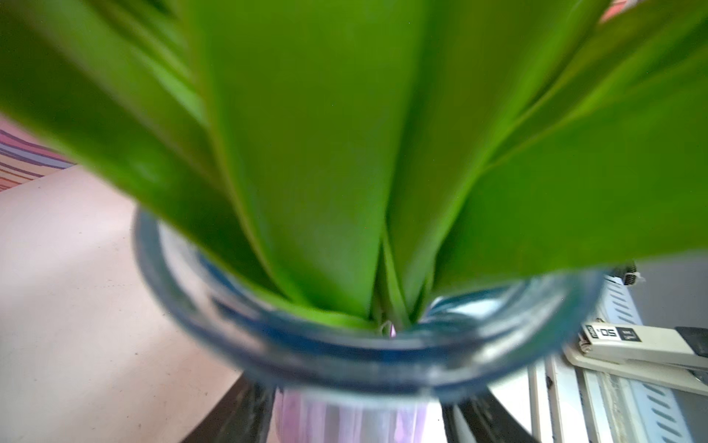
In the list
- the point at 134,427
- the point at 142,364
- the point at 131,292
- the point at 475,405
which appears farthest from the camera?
the point at 131,292

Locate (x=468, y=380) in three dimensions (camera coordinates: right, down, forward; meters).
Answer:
(0.033, 0.045, 0.073)

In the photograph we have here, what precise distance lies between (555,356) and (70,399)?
44.3 centimetres

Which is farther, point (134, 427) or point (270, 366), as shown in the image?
point (134, 427)

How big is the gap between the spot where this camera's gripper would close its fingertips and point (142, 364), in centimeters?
23.4

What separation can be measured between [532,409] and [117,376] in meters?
0.364

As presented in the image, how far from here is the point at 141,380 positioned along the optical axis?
0.684ft

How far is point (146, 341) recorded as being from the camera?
0.231 metres

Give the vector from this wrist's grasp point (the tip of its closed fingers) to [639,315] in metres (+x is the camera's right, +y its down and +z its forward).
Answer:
(0.353, 0.064, 0.212)

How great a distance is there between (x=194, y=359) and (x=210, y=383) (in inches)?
1.12

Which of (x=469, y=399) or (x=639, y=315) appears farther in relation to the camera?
(x=639, y=315)

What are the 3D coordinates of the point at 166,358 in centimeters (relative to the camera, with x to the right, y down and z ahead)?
(-17.1, 11.9, 22.2)

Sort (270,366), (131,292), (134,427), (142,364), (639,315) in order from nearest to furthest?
(270,366) → (134,427) → (142,364) → (131,292) → (639,315)

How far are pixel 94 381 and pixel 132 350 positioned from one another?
27mm

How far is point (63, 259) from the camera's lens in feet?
0.935

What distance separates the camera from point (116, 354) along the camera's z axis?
220 millimetres

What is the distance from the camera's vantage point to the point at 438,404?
0.217 m

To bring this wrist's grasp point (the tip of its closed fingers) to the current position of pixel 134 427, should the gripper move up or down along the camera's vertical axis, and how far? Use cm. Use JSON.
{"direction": "down", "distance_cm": 9.9}

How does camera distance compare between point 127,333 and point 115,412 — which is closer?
point 115,412

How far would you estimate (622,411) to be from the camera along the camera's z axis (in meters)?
0.227

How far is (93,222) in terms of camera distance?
1.081ft

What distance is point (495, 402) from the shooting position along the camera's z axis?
2.55 inches

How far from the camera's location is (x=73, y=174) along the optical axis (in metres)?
0.399

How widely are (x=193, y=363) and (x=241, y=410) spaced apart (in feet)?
0.676

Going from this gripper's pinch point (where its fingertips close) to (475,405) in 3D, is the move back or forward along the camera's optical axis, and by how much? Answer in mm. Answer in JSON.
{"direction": "back", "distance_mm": 30}

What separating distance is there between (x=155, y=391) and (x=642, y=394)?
44.6 cm

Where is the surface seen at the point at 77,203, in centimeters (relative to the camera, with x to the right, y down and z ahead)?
(-39.7, -1.9, 35.3)
